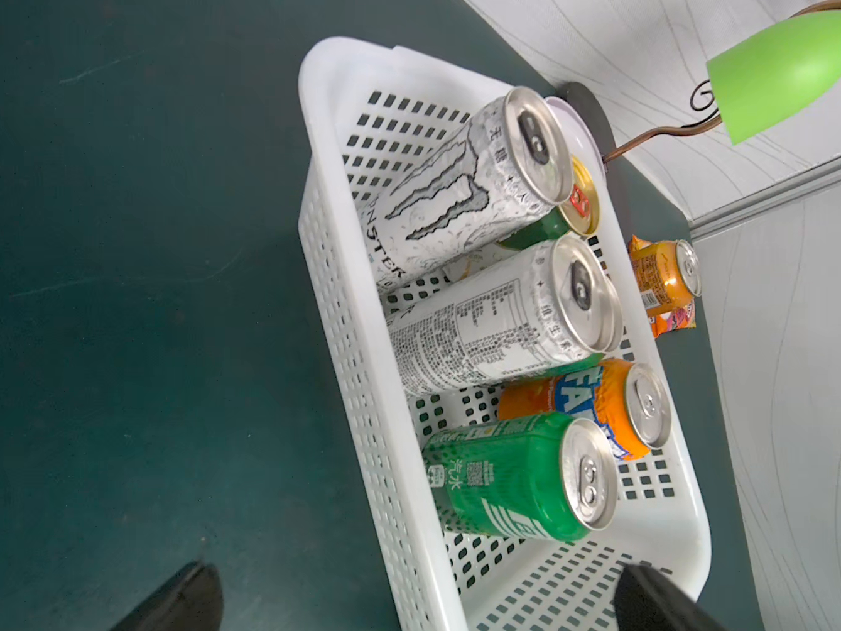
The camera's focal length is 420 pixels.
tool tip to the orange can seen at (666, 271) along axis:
31.2 centimeters.
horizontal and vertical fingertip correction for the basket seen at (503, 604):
5.7 centimeters right and 19.0 centimeters down.
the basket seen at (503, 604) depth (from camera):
29.1 centimeters.
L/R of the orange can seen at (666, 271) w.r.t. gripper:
Right.
